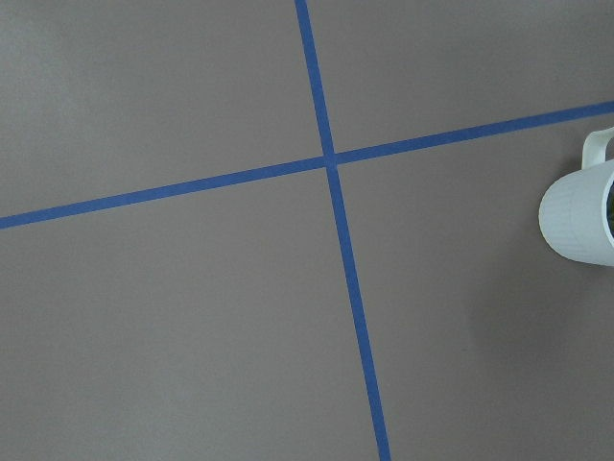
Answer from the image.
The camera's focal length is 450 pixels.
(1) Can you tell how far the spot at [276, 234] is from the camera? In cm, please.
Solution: 39.3
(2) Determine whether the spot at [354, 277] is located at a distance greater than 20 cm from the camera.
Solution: Yes.
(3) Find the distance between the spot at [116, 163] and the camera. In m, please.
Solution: 0.400
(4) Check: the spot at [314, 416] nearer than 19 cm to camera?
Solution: No.
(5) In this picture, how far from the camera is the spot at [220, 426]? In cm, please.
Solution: 39.3
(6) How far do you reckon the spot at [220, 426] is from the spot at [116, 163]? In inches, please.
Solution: 9.9
